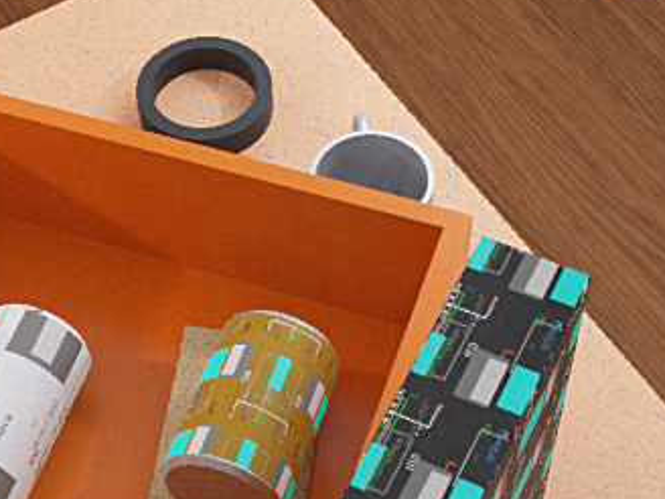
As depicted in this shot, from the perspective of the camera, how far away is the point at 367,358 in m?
1.11

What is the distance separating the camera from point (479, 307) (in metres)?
0.82

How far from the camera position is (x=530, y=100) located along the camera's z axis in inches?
82.81

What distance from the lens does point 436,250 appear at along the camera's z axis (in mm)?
1017
